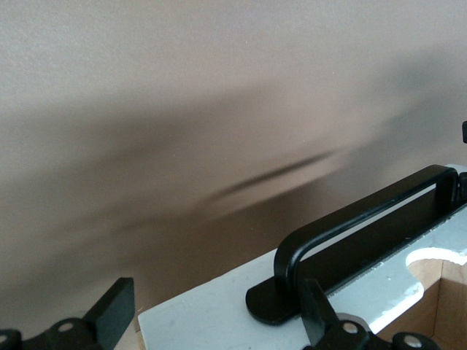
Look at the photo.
Before grasping the handle, should you move the gripper right? (Y/N) Y
What's the image-vertical offset of the handle from the gripper's line in the wrist camera? Reply in plain English. Nudge it 1.3 inches up.
